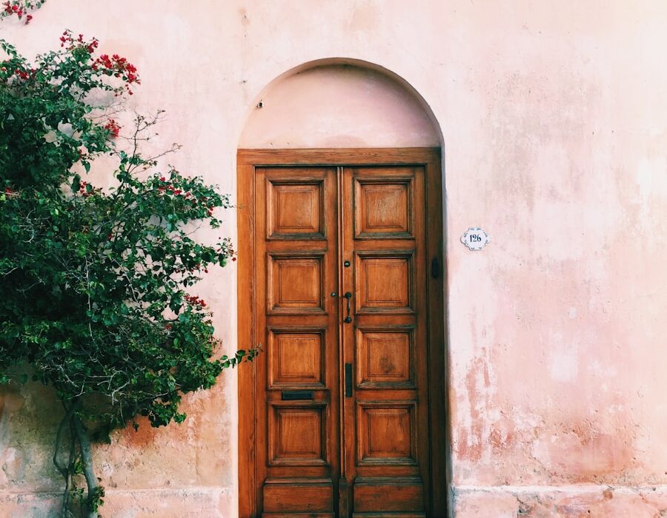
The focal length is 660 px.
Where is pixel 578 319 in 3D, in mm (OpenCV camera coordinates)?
(1690, 417, 4566)

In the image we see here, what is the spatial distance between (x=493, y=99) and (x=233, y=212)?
77.6 inches

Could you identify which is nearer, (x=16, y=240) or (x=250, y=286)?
(x=16, y=240)

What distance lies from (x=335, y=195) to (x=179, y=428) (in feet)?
6.42

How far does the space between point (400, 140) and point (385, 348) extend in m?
1.51

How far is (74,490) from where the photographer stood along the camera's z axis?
14.6 ft

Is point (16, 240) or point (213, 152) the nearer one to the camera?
point (16, 240)

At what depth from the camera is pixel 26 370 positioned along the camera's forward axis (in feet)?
14.9

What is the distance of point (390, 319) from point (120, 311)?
1.87 meters

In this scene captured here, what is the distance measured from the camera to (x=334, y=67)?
4797mm

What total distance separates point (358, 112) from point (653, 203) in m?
2.16

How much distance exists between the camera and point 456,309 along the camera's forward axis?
4559 millimetres

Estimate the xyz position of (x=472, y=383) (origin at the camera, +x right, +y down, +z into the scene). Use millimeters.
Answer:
(954, 857, 4543)

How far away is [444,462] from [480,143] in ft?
7.42

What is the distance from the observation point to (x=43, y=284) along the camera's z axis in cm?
401

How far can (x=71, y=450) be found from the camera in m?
4.43

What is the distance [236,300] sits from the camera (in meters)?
4.66

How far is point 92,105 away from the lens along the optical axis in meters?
4.59

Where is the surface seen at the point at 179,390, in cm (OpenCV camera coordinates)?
(-101, 87, 436)

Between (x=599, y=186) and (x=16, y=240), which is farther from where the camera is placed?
(x=599, y=186)

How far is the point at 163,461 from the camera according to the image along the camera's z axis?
451 centimetres
